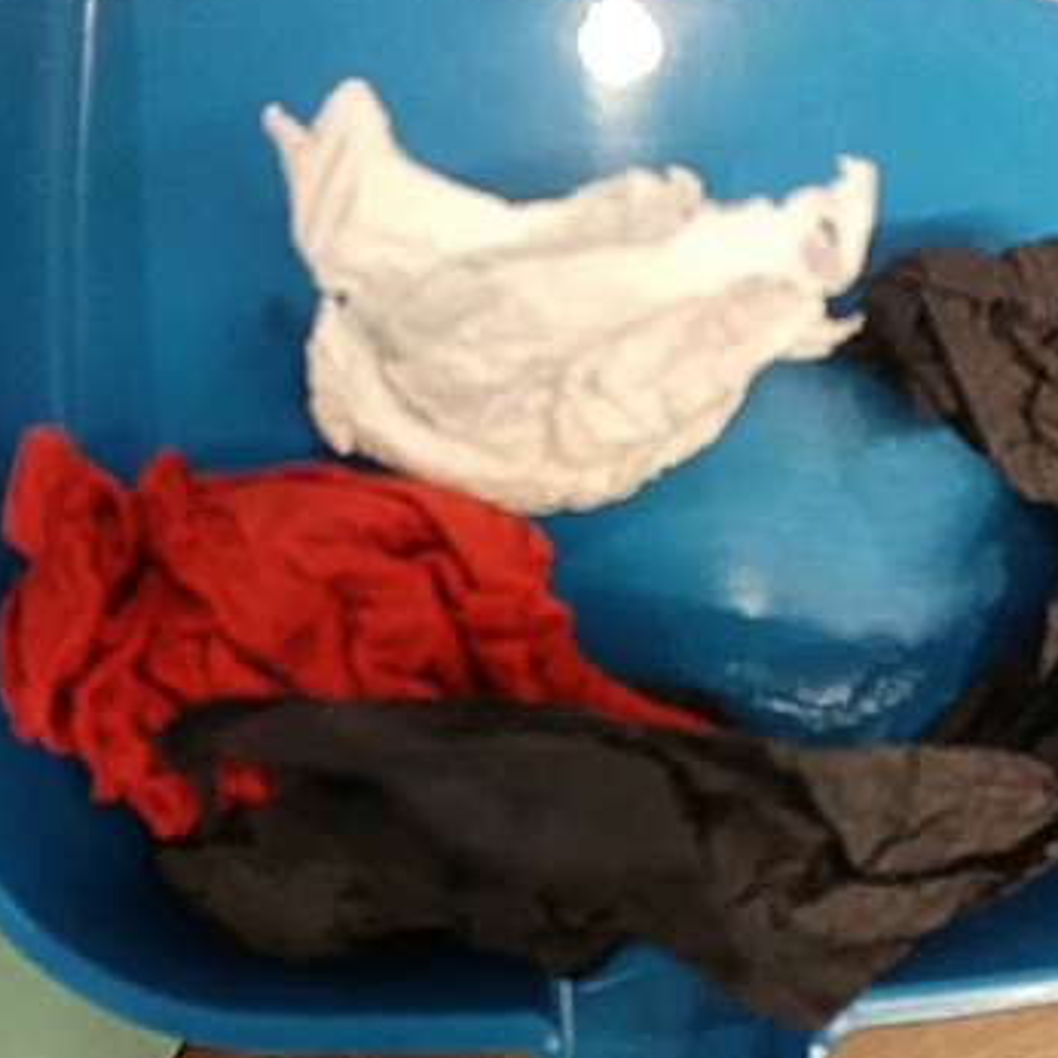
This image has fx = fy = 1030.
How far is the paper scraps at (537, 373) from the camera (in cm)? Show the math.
Real span: about 2.4 cm
Edges: (516, 513), (565, 196)
Span in the image = sqrt((565 - 516)^2 + (513 - 196)^2) = 321 px
Depth = focal length * real span / span in the image = 1030 * 2.4 / 321 = 7.7 cm
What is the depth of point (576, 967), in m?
0.066
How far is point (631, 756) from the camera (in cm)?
6.0
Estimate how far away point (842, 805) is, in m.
0.064
